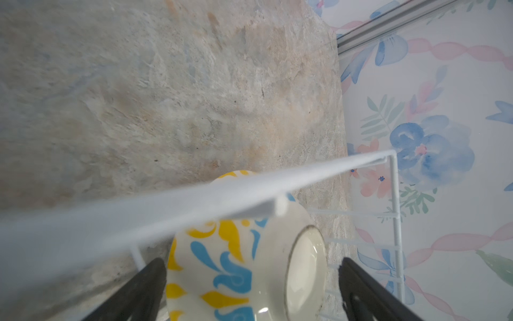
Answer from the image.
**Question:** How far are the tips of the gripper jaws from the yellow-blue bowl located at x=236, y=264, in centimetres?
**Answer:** About 1.4 cm.

